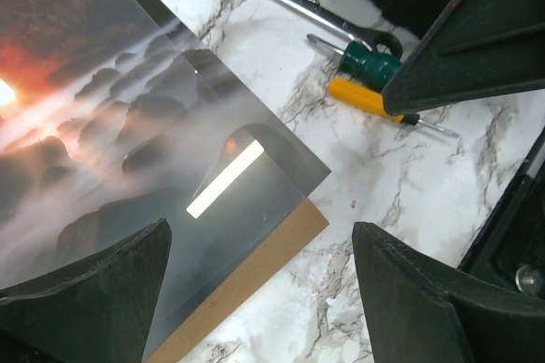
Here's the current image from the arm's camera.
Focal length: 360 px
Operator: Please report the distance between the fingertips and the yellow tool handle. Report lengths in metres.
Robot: 0.216 m away.
